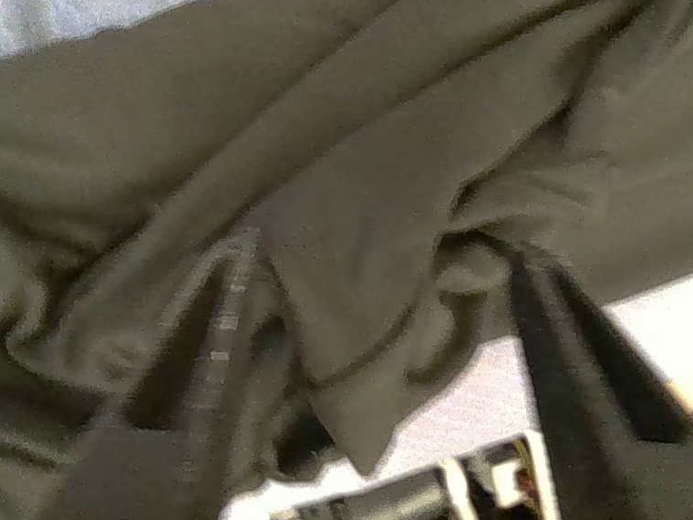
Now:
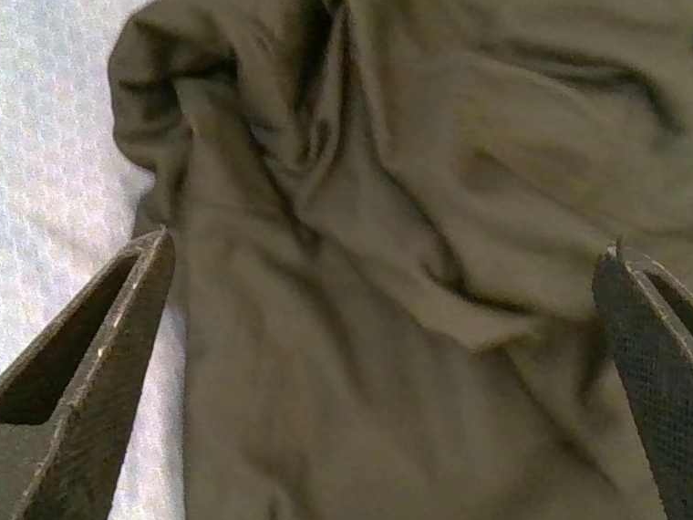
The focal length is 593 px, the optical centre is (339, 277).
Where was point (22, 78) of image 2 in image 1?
out of view
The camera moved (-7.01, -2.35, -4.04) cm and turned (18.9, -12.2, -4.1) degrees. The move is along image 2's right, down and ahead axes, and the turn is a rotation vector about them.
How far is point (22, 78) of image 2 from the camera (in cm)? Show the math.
In image 1: out of view, so can't triangulate
Depth ≈ 22.8 cm
